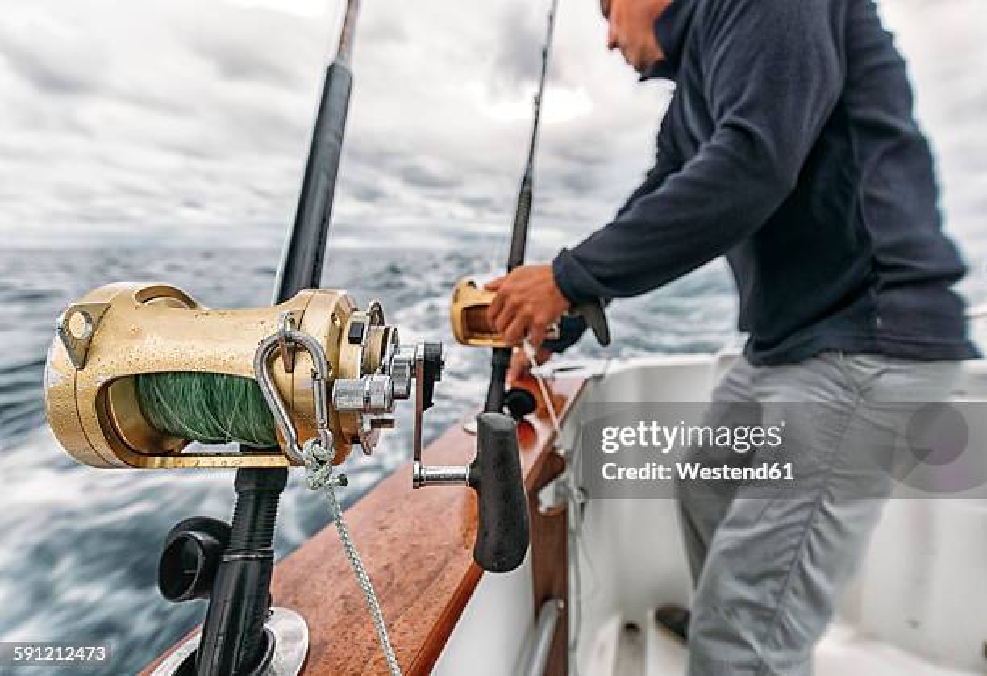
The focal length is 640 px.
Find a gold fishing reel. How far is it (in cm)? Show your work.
Pixel: (263, 346)
Endpoints: (47, 375), (441, 365)
Apparent span = √((441 - 47)² + (375 - 365)²) = 394 px
True span ≈ 18.1 cm
Depth = focal length × true span / apparent span = 640 × 18.1 / 394 = 29.4 cm
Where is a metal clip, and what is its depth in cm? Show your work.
Pixel: (276, 399)
Endpoints: (283, 326), (304, 463)
Apparent span = √((304 - 283)² + (463 - 326)²) = 139 px
True span ≈ 6.1 cm
Depth = focal length × true span / apparent span = 640 × 6.1 / 139 = 28.1 cm
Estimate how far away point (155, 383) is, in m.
0.307
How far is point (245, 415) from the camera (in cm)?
30.9
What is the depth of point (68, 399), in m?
0.291
